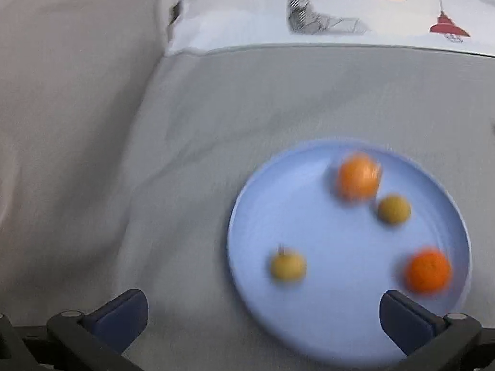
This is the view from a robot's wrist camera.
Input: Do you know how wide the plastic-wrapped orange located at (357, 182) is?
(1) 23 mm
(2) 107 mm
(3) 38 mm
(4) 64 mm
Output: 3
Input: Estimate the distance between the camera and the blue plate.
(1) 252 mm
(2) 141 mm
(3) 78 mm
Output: 1
